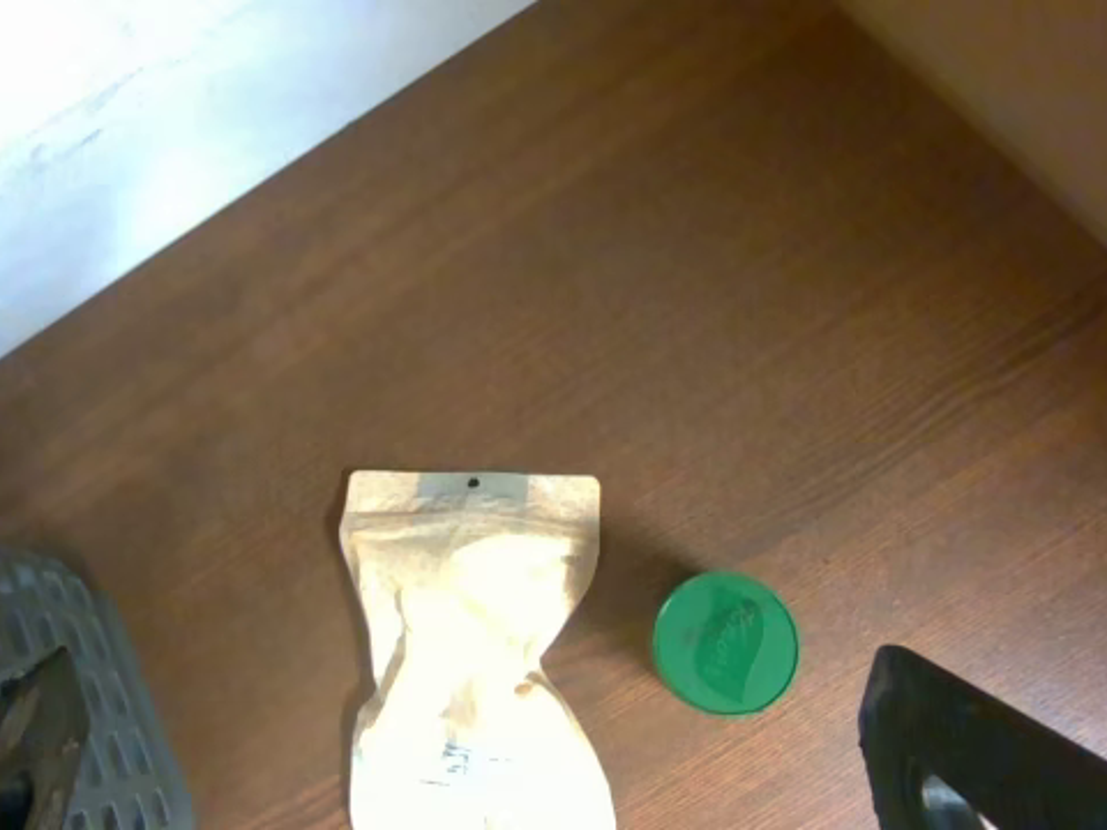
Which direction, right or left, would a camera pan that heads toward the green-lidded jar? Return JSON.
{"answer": "right"}

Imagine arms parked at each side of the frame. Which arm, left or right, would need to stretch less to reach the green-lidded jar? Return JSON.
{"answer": "right"}

